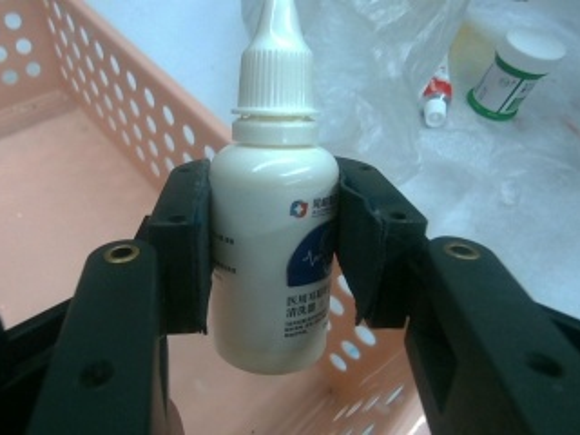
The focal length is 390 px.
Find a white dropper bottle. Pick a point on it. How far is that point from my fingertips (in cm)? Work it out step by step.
Where the fingertips would meet: at (268, 201), depth ≈ 10.8 cm
White dropper bottle: at (274, 236), depth ≈ 9.6 cm
Forward = object depth - fingertip depth = 9.6 - 10.8 = -1.2 cm
Right of the fingertips ≈ 0.1 cm
Down from the fingertips ≈ 0.9 cm
Distance = √(forward² + right² + down²) = √((-1.2)² + 0.1² + 0.9²) = 1.5 cm
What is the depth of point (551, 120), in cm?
30.9
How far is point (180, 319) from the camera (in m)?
0.083
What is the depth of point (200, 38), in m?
0.327
